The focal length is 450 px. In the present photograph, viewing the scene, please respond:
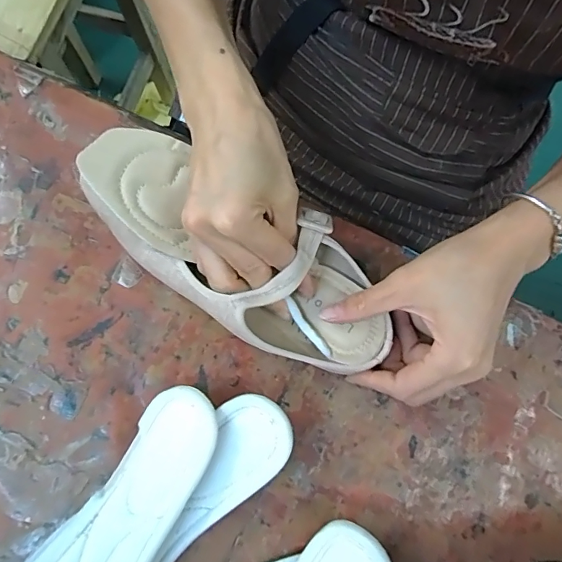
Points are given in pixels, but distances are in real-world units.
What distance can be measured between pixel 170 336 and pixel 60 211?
13.0 centimetres

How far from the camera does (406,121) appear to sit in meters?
0.362

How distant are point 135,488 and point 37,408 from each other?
9.3 centimetres

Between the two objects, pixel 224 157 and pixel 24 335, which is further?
pixel 24 335

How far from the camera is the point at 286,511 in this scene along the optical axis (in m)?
0.297

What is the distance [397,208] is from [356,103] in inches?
3.94

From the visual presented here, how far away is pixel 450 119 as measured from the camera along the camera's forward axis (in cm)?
35.2

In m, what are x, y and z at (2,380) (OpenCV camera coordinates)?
(-0.192, 0.069, 0.312)

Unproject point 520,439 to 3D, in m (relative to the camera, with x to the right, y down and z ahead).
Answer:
(0.167, 0.110, 0.315)

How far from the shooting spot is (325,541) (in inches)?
10.55

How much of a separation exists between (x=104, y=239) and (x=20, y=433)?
146 mm

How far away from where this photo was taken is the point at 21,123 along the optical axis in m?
0.361

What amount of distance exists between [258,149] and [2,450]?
0.853 feet

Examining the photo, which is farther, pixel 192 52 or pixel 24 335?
pixel 24 335

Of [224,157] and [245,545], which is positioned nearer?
[224,157]

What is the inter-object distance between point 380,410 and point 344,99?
9.70 inches

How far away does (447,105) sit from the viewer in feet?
1.126

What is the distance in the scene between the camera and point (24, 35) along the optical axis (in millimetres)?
623

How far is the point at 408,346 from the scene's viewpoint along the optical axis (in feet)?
1.032

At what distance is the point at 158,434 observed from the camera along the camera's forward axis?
0.933 feet

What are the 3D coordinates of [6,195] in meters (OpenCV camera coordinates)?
(-0.210, -0.065, 0.346)
